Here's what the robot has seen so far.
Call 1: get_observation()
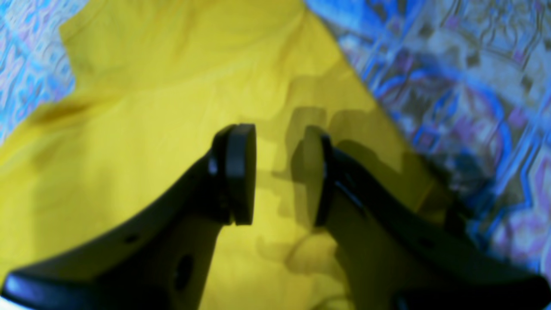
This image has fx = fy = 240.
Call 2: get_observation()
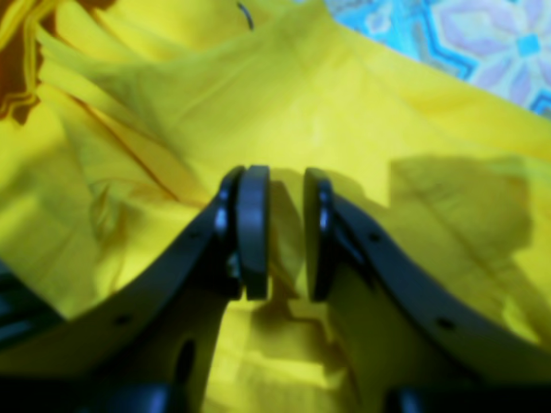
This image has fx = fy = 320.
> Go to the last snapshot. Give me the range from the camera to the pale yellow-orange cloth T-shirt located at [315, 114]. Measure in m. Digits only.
0.135
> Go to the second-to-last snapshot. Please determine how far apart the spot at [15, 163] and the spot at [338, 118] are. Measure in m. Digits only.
0.351
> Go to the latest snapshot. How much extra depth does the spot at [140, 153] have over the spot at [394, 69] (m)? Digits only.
0.021
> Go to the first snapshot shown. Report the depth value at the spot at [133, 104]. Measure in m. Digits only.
0.223
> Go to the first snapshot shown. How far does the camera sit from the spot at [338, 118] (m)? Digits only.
0.170
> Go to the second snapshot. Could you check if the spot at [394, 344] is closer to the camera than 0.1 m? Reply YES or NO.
YES
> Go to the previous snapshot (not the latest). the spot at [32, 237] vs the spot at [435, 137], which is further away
spot at [32, 237]
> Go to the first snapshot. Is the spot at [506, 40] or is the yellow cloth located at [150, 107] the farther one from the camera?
yellow cloth located at [150, 107]
